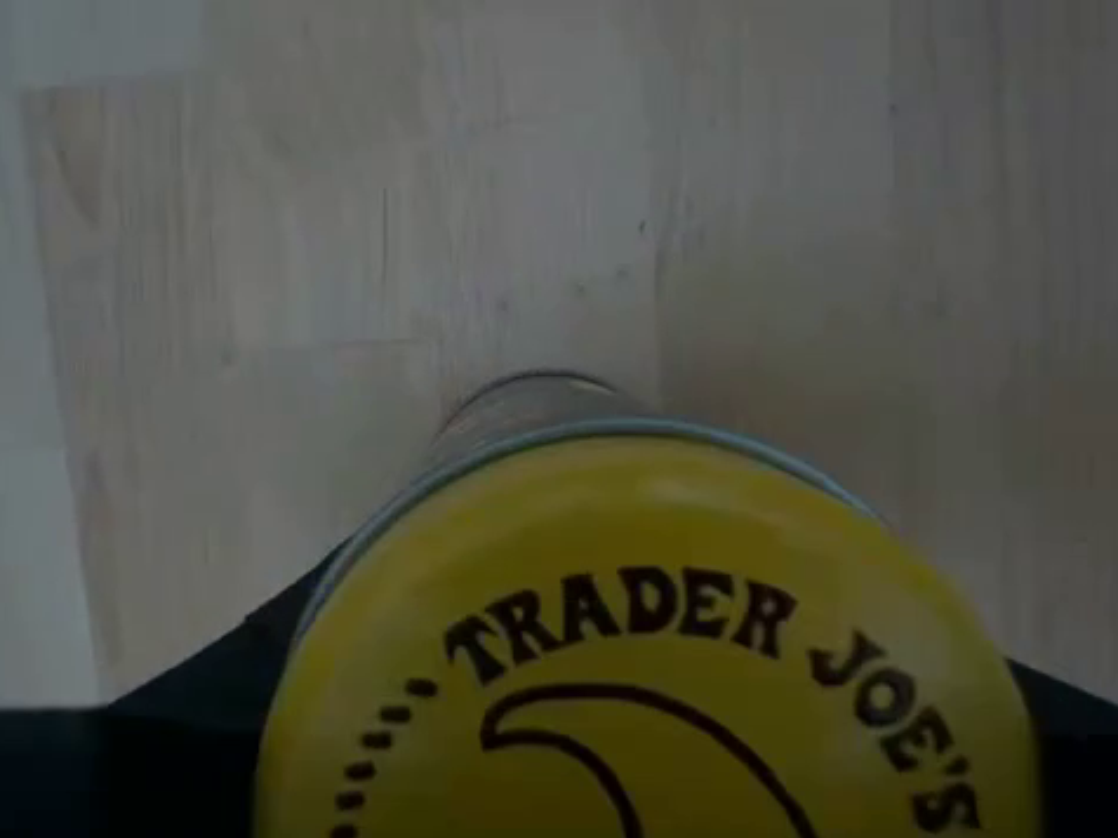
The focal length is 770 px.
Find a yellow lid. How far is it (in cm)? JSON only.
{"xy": [634, 655], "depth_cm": 4.8}
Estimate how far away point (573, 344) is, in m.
0.15
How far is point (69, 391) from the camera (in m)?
0.17
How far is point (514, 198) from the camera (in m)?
0.15
